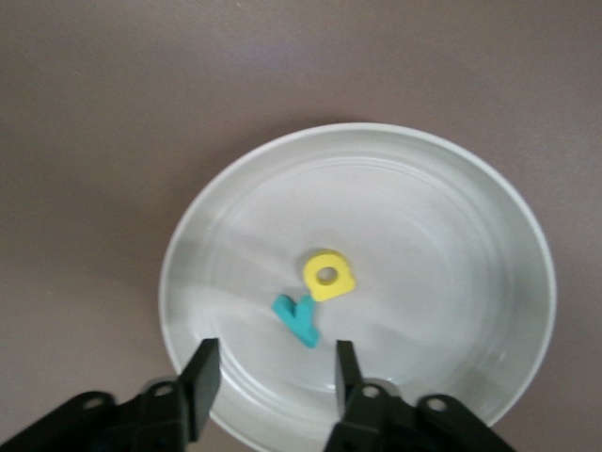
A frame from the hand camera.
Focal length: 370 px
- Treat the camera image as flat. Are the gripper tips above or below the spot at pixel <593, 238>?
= below
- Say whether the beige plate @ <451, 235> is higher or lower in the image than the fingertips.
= higher
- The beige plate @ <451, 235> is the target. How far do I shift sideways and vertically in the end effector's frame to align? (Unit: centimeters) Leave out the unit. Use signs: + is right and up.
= (8.9, 5.2)
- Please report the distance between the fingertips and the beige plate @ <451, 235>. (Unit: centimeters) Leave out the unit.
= 10.7
